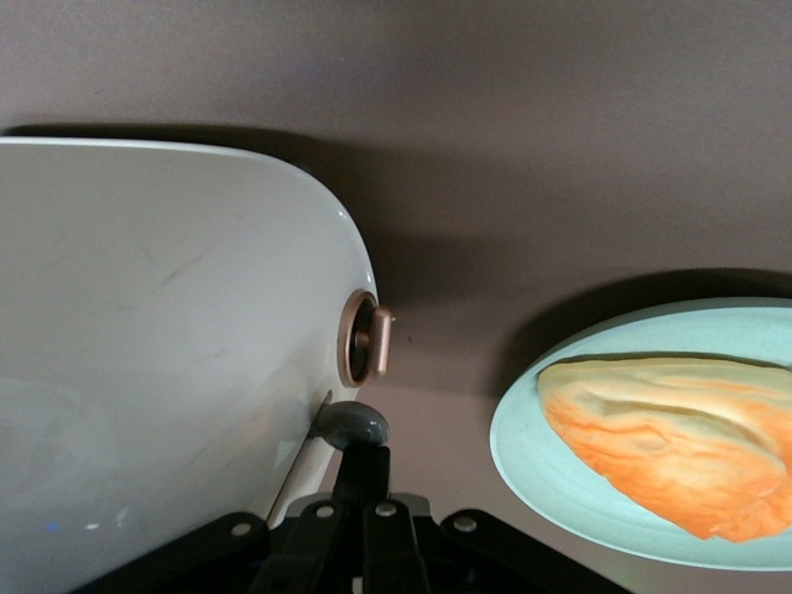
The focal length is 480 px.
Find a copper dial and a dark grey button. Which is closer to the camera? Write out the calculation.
Copper dial: at (368, 340), depth ≈ 18.9 cm
Dark grey button: at (349, 425), depth ≈ 15.2 cm
Comparison: 15.2 < 18.9
Answer: dark grey button
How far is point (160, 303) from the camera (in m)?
0.125
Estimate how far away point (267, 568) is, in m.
0.082
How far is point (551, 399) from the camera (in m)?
0.215
